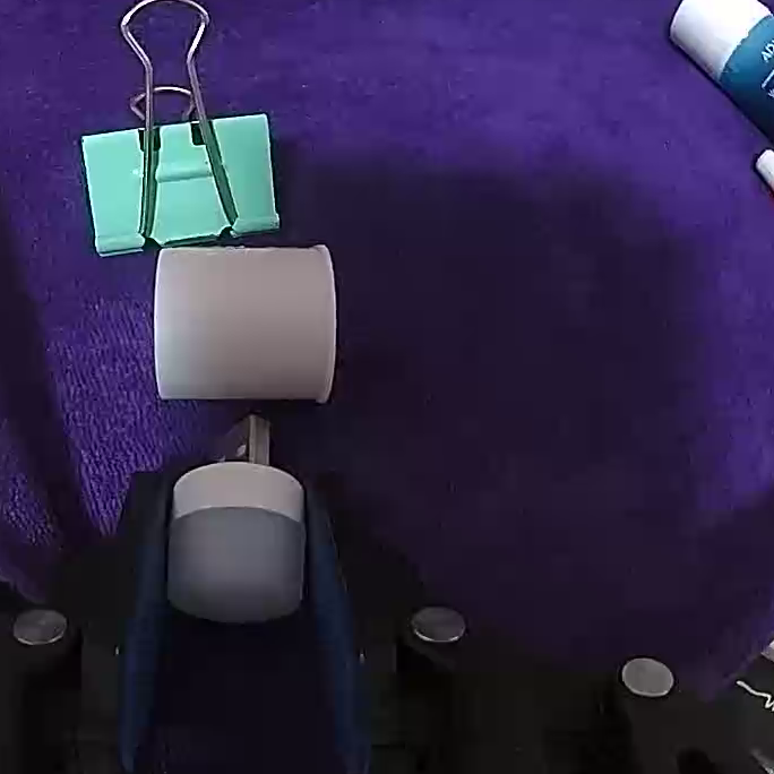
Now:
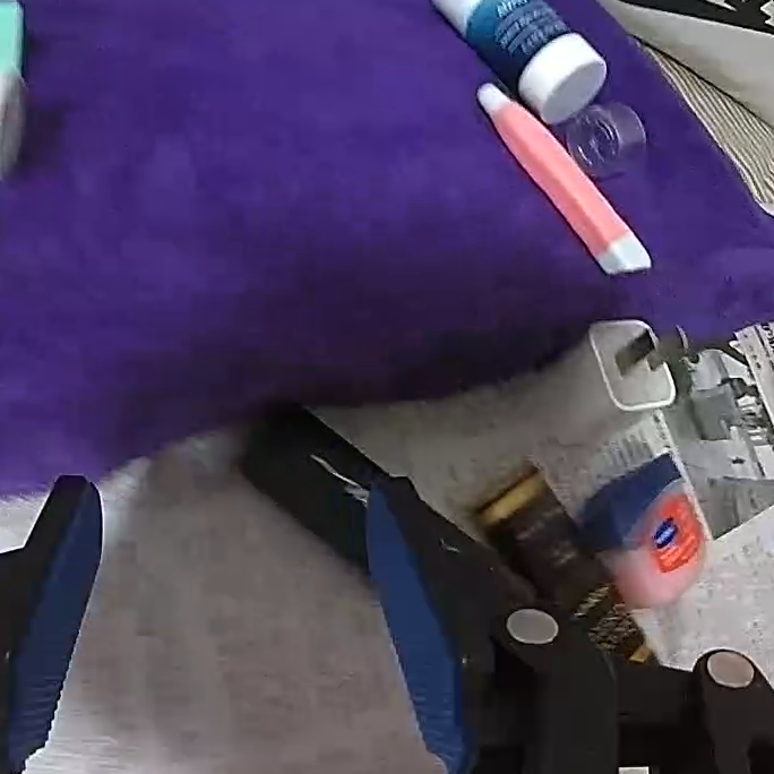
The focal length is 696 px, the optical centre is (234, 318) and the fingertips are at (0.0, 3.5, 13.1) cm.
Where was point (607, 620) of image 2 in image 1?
out of view
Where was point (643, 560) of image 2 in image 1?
out of view
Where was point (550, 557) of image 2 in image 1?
out of view
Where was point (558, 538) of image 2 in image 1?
out of view
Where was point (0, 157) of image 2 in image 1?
[330, 386]
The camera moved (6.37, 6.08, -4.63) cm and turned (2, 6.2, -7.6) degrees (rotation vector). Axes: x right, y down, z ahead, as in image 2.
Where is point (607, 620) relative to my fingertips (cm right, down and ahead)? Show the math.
In image 1: out of view, so can't triangulate
Depth by eye ≈ 14.3 cm
Right of the camera ≈ 9.3 cm
Down from the camera ≈ 7.5 cm
Offset = (right, down, depth) - fingertips = (9.3, 7.5, 14.3) - (0.0, 3.5, 13.1) = (9.3, 4.0, 1.2) cm
If I closed now, would that point be between the fingertips? no
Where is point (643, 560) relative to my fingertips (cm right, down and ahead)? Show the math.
In image 1: out of view, so can't triangulate
Depth by eye ≈ 14.5 cm
Right of the camera ≈ 10.3 cm
Down from the camera ≈ 6.1 cm
Offset = (right, down, depth) - fingertips = (10.3, 6.1, 14.5) - (0.0, 3.5, 13.1) = (10.3, 2.6, 1.4) cm
If I closed now, would that point be between the fingertips? no
